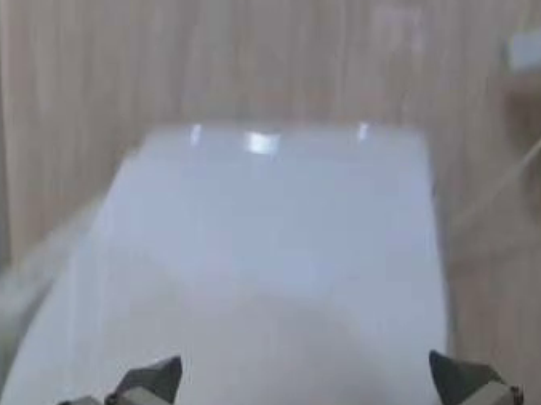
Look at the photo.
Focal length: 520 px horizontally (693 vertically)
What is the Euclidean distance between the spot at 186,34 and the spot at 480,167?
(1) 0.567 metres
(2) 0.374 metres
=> 1
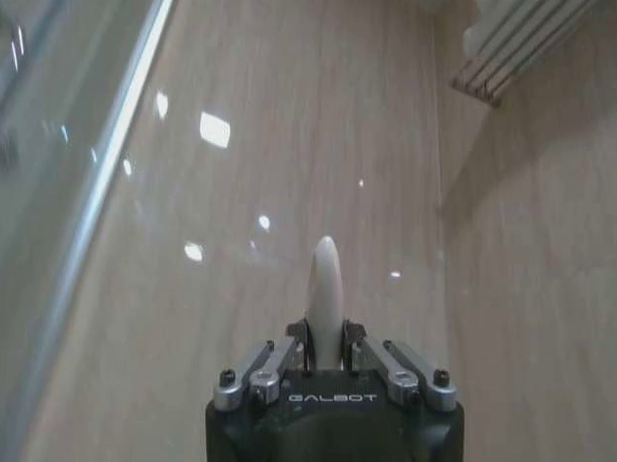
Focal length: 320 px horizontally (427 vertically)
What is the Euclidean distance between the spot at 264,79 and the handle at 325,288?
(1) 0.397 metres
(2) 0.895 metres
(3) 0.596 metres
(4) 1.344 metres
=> 2
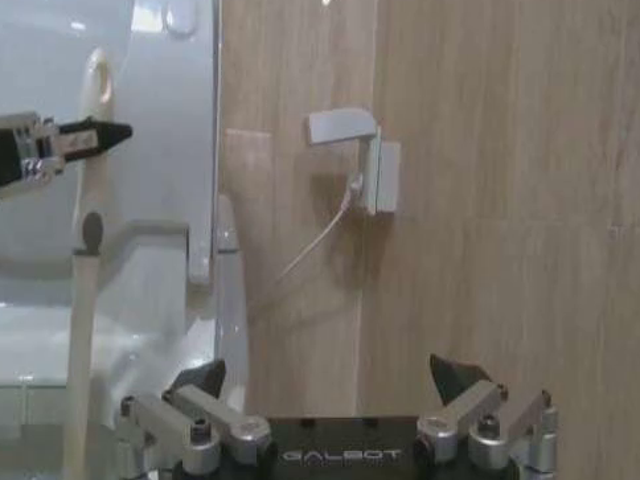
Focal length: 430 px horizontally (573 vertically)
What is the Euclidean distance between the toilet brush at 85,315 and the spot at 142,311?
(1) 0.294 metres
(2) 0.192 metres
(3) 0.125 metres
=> 3
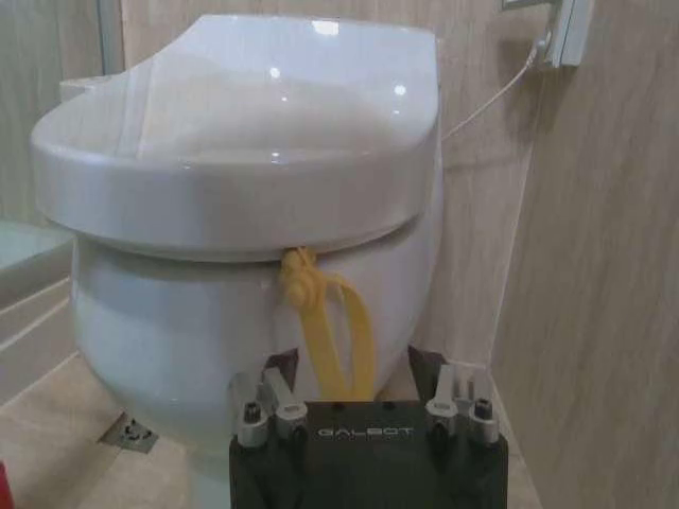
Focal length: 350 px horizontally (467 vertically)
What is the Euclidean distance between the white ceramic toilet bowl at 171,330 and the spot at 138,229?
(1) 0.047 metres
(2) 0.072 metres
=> 1
